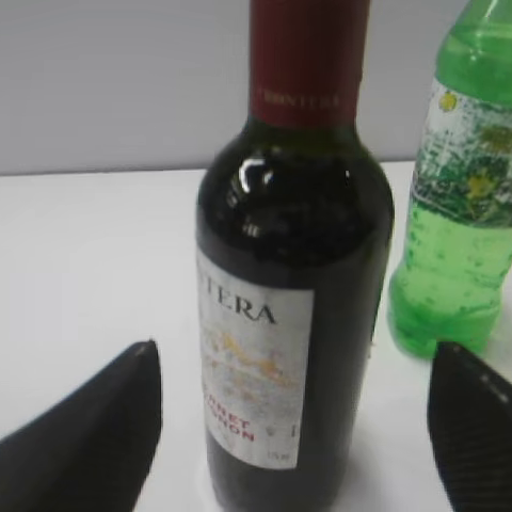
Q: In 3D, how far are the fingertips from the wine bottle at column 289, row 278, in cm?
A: 2.9
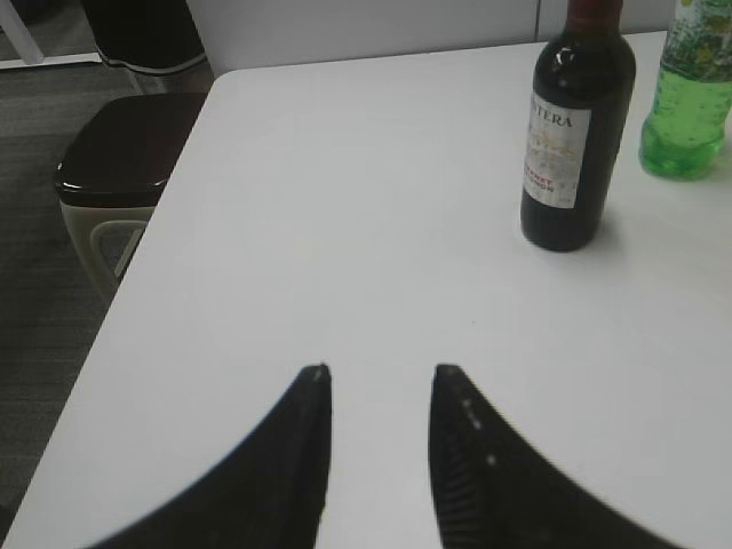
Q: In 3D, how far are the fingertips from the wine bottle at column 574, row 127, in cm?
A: 30.8
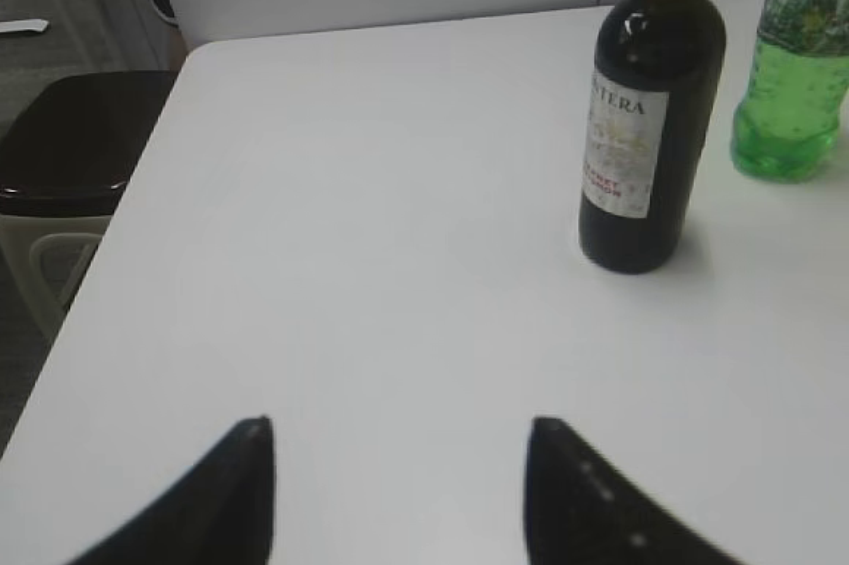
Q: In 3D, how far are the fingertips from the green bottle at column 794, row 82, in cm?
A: 43.8
